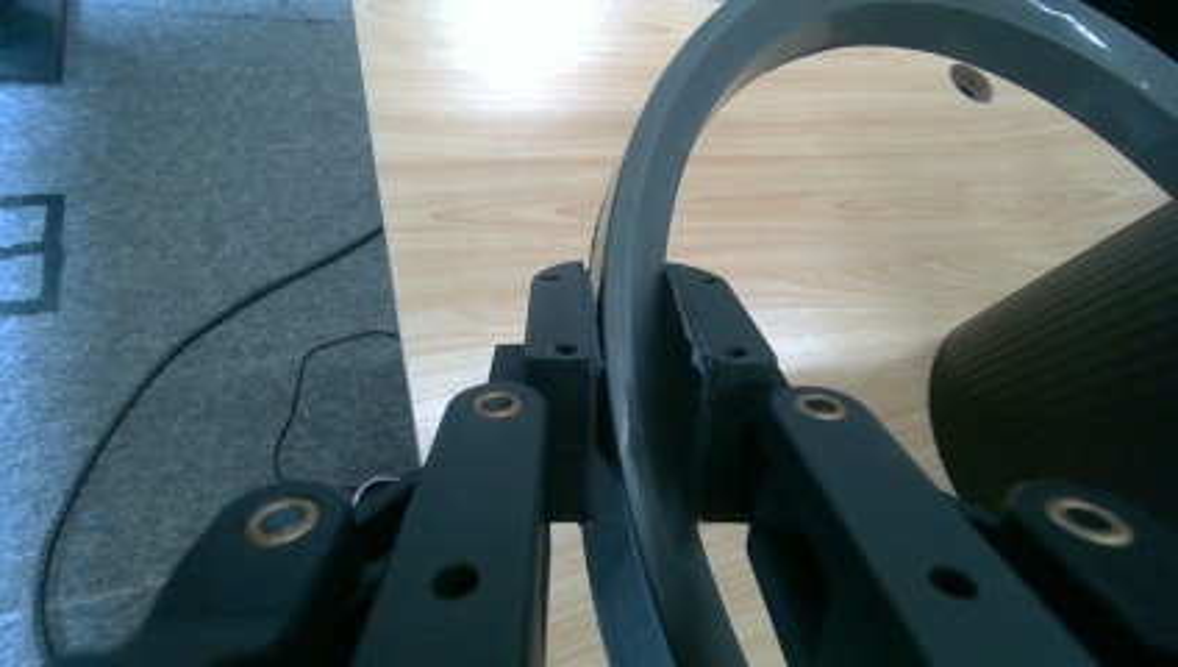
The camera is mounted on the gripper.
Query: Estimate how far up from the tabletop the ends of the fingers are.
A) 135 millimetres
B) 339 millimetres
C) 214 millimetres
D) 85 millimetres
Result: C)
